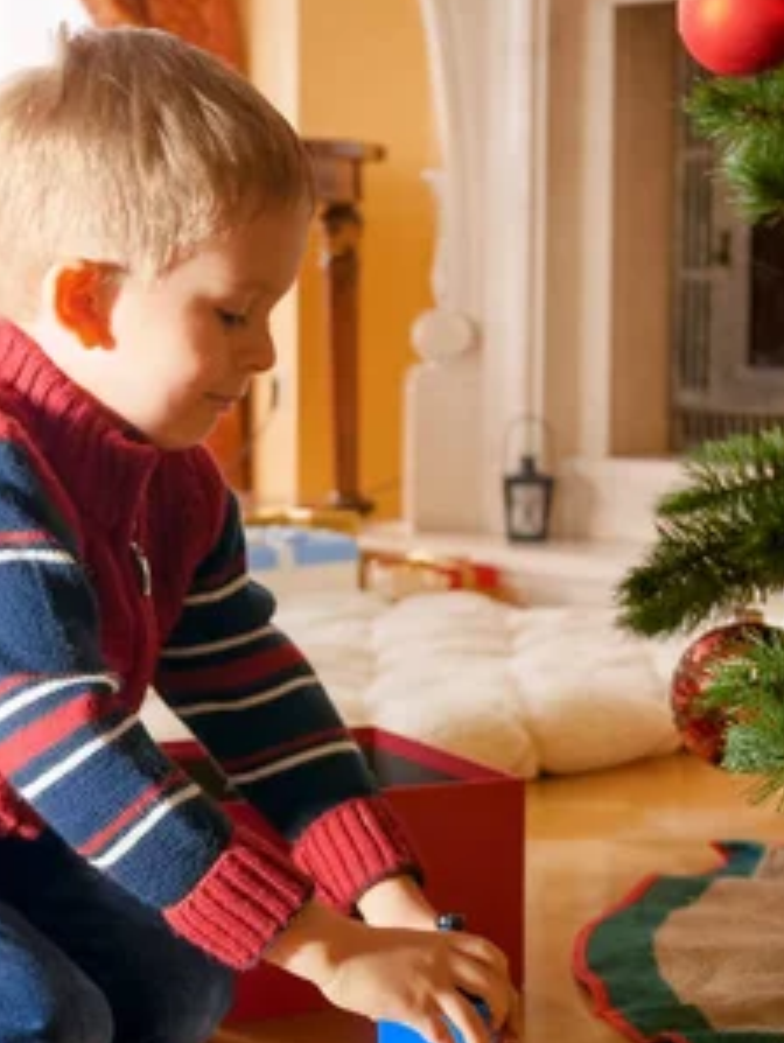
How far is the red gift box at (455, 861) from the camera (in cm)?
143.5
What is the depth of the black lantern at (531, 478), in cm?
334.8
